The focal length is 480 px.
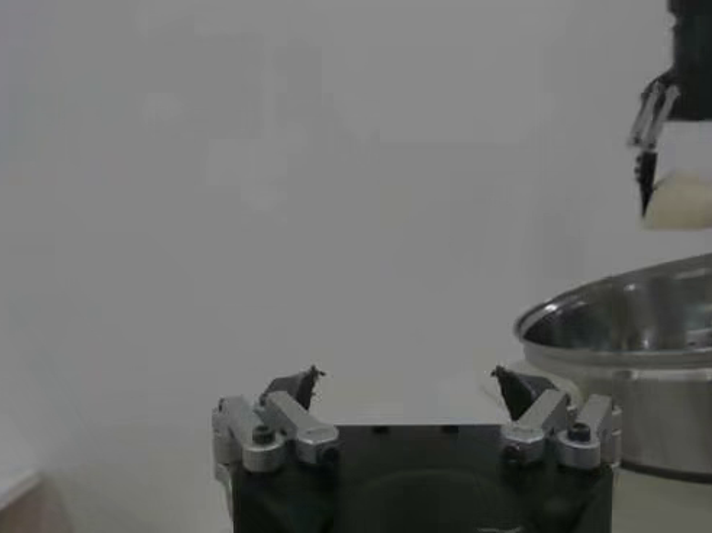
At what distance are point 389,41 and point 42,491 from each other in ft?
2.520

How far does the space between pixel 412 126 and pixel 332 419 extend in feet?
1.368

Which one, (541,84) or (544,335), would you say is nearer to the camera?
(544,335)

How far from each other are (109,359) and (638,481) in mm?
631

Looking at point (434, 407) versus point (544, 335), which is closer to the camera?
point (544, 335)

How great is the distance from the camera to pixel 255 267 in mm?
650

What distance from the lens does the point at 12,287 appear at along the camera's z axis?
2.124ft

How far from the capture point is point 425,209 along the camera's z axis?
645 millimetres

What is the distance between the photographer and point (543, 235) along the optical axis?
2.120 ft

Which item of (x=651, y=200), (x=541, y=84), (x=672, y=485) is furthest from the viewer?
(x=541, y=84)

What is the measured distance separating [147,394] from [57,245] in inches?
9.05

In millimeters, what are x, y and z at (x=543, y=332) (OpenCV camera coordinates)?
(169, 59, 420)

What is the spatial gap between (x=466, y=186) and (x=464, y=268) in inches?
4.43

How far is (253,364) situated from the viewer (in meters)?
0.660

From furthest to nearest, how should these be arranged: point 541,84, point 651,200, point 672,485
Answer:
point 541,84 → point 651,200 → point 672,485

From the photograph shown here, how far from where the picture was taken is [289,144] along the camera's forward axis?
639mm

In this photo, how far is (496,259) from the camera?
0.650 m

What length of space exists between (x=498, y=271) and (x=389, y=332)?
6.78 inches

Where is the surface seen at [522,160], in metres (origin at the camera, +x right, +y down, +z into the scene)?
(0.228, -0.145, 0.639)

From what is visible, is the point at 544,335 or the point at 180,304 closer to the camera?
the point at 544,335

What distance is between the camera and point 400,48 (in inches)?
24.85

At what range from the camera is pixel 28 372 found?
2.151ft

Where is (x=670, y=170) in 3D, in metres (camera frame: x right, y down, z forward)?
(0.438, -0.134, 0.635)
